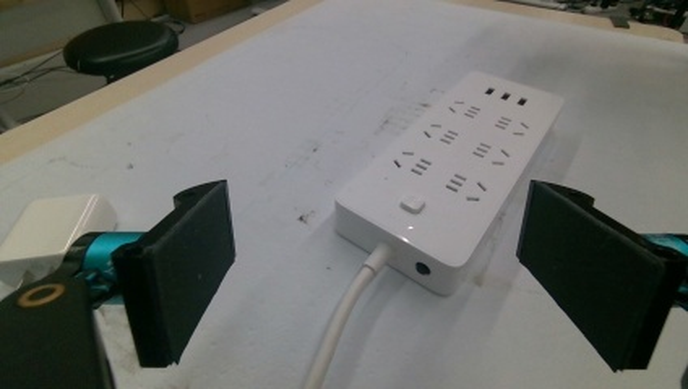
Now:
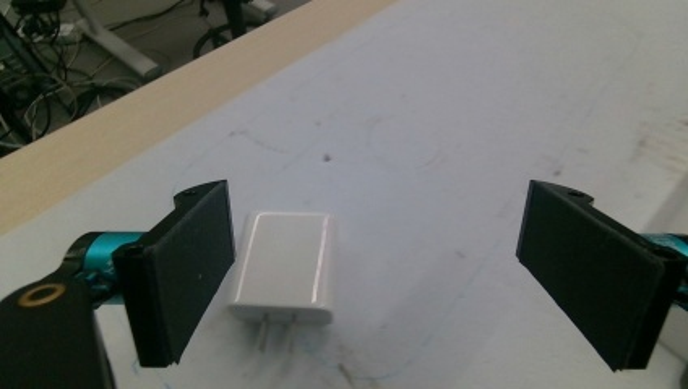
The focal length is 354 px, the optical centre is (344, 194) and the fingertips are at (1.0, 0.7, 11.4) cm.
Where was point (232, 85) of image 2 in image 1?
[67, 127]
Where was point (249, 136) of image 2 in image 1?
[66, 160]
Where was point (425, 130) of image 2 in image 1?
[218, 136]
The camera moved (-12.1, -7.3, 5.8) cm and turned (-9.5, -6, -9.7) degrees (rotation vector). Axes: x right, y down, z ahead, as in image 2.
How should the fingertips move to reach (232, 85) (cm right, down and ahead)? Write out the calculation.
Same point in image 1: (67, 127)
Lens distortion: small
With the camera's turn undone = (67, 127) rotated by (9.5, 6, 9.7) degrees = (129, 28)
Disparity in x = 129 - 232 = -103 px
Pixels from centre = 129 - 344 = -215 px
Depth = (focal length * move right - pixels from centre * move ahead) / disparity = (354 * (-12.1) - (-215) * 5.8) / (-103) = (-4283.4 - (-1247)) / (-103) = -3036.4 / (-103) = 29.5 cm
Right of the camera = (x - centre x) * depth / focal length = (232 - 344) * 29.5 / 354 = -9.3 cm
Down from the camera = (y - centre y) * depth / focal length = (85 - 194) * 29.5 / 354 = -9.1 cm
From the fingertips = (right, down, depth) - fingertips = (-9.3, -9.1, 29.5) - (1.0, 0.7, 11.4) = (-10.3, -9.8, 18.1) cm
If I closed now, would that point be between the fingertips? no
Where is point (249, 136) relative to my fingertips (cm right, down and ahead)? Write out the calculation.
Same point in image 1: (66, 160)
Lens distortion: small
With the camera's turn undone = (66, 160) rotated by (9.5, 6, 9.7) degrees = (126, 62)
Disparity in x = 126 - 249 = -123 px
Pixels from centre = 126 - 344 = -218 px
Depth = (focal length * move right - pixels from centre * move ahead) / disparity = (354 * (-12.1) - (-218) * 5.8) / (-123) = (-4283.4 - (-1264.4)) / (-123) = -3019 / (-123) = 24.5 cm
Right of the camera = (x - centre x) * depth / focal length = (249 - 344) * 24.5 / 354 = -6.6 cm
Down from the camera = (y - centre y) * depth / focal length = (136 - 194) * 24.5 / 354 = -4.0 cm
From the fingertips = (right, down, depth) - fingertips = (-6.6, -4.0, 24.5) - (1.0, 0.7, 11.4) = (-7.6, -4.7, 13.1) cm
If I closed now, would that point be between the fingertips? no
